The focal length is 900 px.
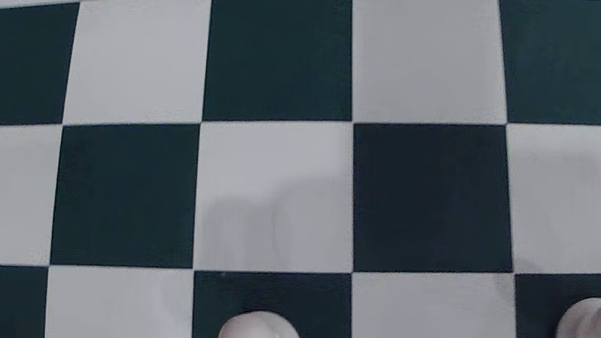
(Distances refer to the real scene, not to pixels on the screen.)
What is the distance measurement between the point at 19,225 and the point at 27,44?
0.168ft

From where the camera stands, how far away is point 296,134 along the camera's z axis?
8.53 inches

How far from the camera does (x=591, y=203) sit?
20.5 cm

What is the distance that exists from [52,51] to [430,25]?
0.100m

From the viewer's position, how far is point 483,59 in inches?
8.63

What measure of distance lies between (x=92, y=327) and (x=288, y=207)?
0.055 meters

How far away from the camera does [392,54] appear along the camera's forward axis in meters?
0.221

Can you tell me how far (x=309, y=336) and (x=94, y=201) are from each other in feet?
0.205

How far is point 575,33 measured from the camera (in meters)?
0.220

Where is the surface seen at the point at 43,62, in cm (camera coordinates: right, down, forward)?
(-6.9, -2.9, 23.0)

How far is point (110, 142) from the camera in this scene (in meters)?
0.220

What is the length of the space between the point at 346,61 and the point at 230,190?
0.142ft

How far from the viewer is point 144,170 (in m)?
0.217

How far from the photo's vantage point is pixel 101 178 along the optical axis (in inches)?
8.55

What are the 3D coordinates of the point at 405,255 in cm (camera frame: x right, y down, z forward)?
(2.4, 2.0, 20.5)

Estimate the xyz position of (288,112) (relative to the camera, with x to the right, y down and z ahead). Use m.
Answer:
(-0.003, -0.014, 0.219)

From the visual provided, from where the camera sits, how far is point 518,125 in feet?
0.698

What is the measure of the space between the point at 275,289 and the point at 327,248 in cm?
1.5
